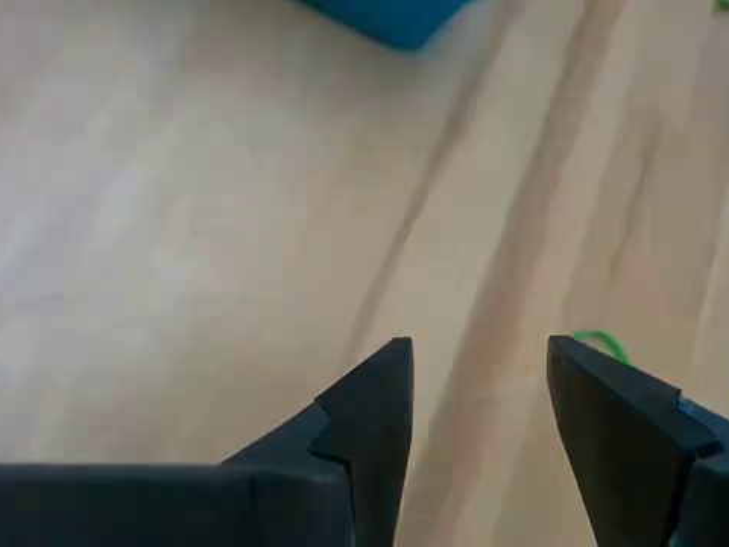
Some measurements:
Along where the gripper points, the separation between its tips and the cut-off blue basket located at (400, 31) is 14.6 centimeters.
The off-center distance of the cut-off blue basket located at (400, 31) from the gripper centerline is 2.5 centimeters to the left.
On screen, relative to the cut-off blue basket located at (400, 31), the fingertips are lower.
